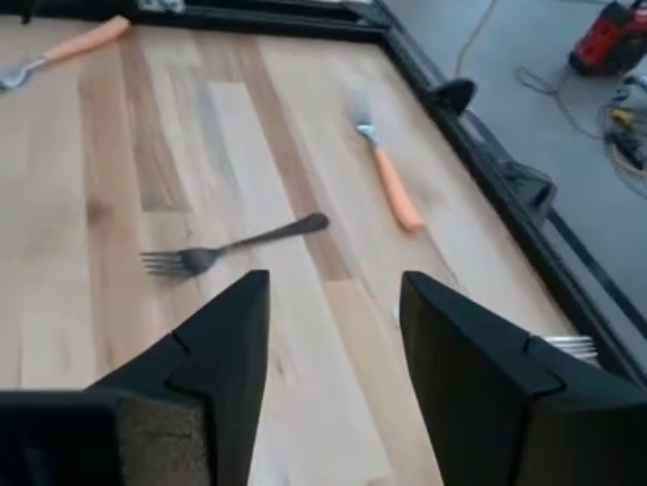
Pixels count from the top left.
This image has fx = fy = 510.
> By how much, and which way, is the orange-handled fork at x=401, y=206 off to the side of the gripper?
97mm to the right
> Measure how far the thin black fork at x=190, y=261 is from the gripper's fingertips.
298mm
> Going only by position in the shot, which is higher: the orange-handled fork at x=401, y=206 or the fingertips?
the orange-handled fork at x=401, y=206
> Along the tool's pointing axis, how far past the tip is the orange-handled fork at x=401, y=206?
362mm
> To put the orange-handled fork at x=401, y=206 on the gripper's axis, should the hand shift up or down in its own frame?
down
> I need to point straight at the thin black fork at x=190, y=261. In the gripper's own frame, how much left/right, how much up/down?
87mm to the left, 122mm down
